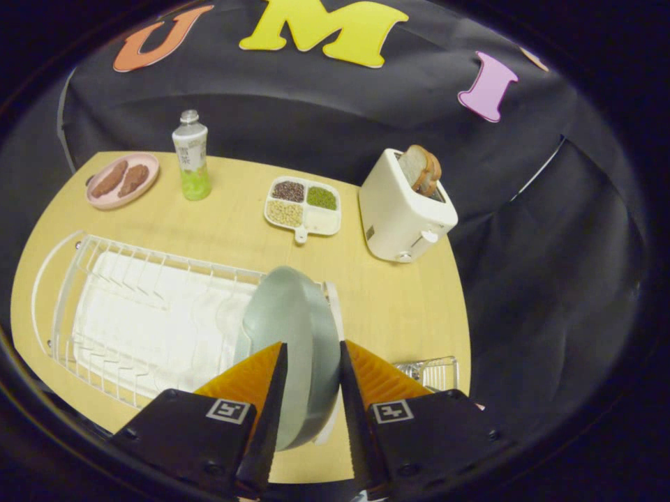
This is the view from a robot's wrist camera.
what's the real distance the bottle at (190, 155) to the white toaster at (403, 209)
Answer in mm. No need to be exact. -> 398 mm.
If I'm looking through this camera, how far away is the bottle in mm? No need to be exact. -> 322 mm.
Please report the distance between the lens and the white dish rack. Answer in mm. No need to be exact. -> 261 mm.
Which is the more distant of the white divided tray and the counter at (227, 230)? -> The white divided tray.
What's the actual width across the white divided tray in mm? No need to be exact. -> 171 mm.
